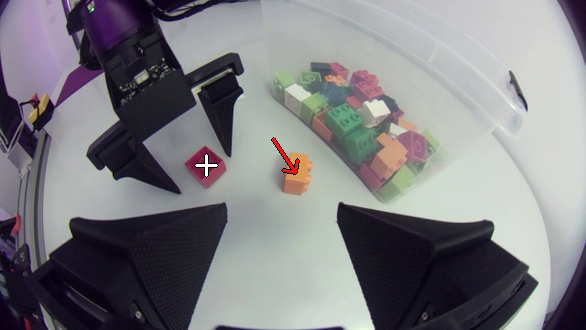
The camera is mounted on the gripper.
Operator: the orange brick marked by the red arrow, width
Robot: 2.3 centimetres
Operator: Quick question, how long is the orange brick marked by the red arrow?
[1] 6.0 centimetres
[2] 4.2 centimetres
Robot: [2] 4.2 centimetres
